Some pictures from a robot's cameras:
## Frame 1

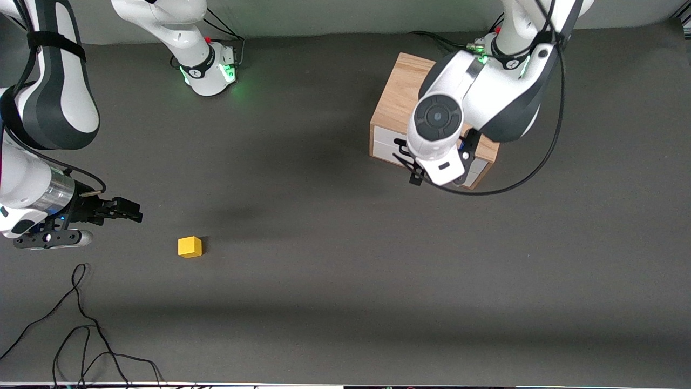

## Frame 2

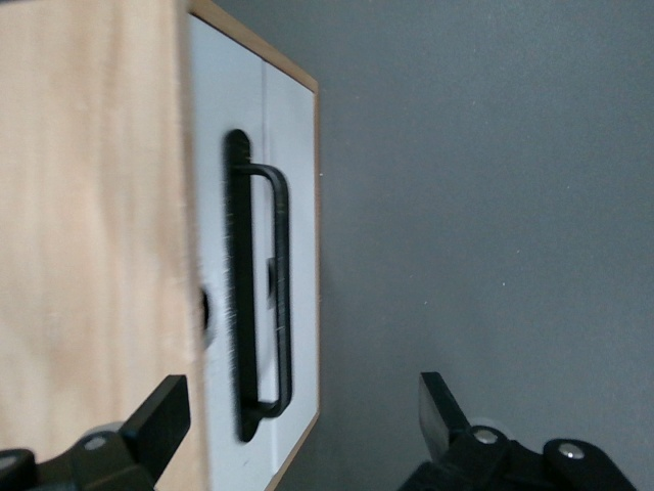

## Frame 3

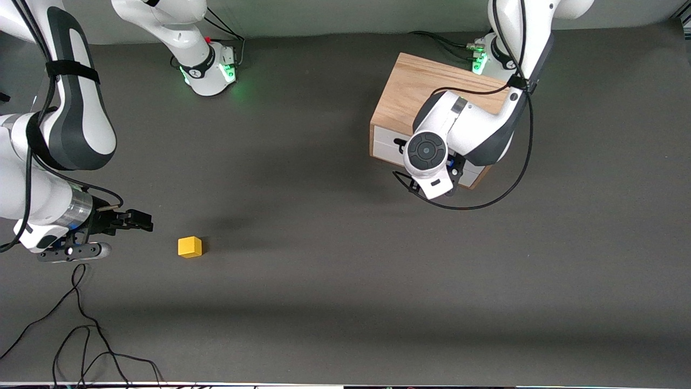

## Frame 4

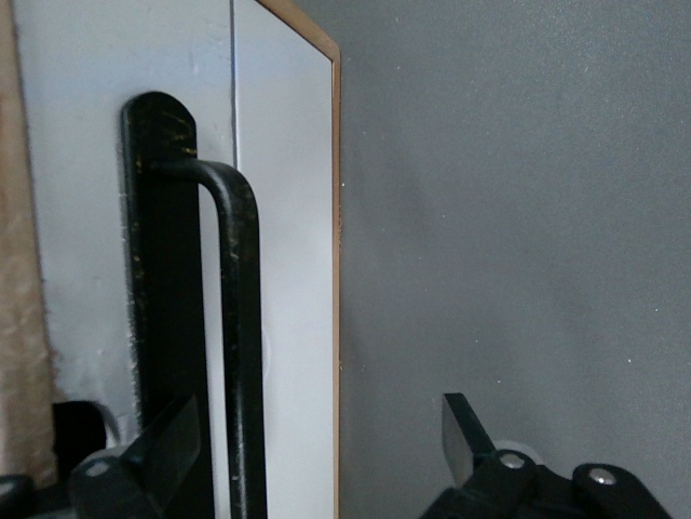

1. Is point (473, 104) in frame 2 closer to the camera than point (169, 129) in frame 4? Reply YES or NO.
NO.
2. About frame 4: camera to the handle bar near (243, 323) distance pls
12.6 centimeters.
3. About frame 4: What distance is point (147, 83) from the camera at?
13.1 centimeters.
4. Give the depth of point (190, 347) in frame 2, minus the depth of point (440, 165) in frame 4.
-4.7 centimeters.
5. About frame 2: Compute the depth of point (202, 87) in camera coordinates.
21.0 centimeters.
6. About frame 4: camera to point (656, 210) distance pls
22.2 centimeters.
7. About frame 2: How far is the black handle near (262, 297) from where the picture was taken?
26.8 centimeters.
